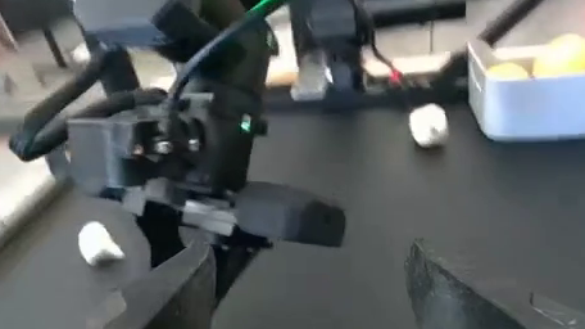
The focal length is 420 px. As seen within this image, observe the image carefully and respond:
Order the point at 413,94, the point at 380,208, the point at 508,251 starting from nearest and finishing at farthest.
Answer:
the point at 508,251 → the point at 380,208 → the point at 413,94

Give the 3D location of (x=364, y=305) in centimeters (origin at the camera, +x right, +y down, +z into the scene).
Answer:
(5.8, 11.2, 32.9)

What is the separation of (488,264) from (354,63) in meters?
0.370

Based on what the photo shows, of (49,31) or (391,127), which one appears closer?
(391,127)

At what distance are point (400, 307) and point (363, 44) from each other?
1.351 ft

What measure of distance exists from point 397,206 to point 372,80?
0.978ft

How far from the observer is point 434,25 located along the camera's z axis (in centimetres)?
94.0

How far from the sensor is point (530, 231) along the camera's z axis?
0.375 meters

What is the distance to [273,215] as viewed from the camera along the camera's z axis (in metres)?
0.203

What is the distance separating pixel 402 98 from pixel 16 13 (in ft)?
14.111

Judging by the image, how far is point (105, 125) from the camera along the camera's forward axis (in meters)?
0.197

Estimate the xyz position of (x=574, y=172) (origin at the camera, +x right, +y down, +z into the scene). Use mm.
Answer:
(290, 9, 438)

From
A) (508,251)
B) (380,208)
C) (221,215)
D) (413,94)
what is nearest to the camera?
(221,215)

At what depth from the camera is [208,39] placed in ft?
0.700

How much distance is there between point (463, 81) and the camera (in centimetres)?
61.3

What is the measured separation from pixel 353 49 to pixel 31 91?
13.100 ft

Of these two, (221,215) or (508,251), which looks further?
(508,251)

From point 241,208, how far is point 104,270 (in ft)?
0.868

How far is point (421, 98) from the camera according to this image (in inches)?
24.59

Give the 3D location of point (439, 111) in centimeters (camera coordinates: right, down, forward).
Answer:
(17.7, -6.4, 51.2)

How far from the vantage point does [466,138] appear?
52.2cm

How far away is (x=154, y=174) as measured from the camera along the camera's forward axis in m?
0.205

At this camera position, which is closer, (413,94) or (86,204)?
(86,204)
